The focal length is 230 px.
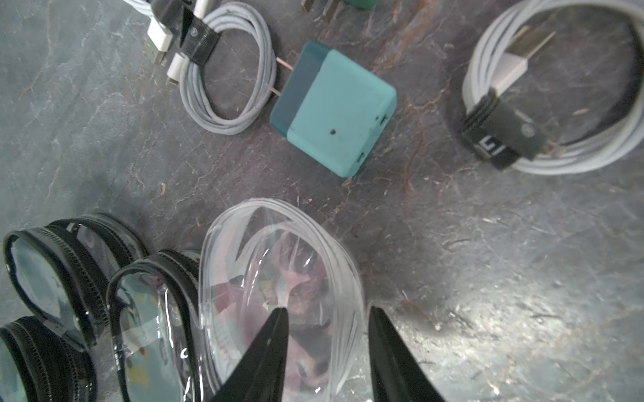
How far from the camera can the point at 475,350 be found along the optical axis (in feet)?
0.346

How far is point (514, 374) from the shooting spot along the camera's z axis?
0.101 m

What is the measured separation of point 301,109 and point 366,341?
0.385 ft

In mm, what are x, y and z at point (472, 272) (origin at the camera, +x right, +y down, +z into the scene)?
(68, 33, 104)

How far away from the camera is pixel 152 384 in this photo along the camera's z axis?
0.428ft

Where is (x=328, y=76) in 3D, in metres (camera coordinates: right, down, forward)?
(0.002, -0.046, 0.094)

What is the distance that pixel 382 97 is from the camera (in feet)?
0.294

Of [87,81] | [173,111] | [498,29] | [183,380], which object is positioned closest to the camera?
[498,29]

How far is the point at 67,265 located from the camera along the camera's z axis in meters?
0.144

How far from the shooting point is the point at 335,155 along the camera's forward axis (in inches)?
3.80

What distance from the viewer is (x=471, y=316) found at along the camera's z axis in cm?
10.5

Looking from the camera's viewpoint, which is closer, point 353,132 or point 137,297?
point 353,132

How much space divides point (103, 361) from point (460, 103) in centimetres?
34.1

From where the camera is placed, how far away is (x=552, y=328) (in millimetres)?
95

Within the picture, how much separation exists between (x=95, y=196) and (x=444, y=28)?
0.929 ft

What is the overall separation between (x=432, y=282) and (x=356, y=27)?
126 millimetres

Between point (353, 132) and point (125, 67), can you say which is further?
point (125, 67)

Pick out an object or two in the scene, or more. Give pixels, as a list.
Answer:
- clear pouch (265,240)
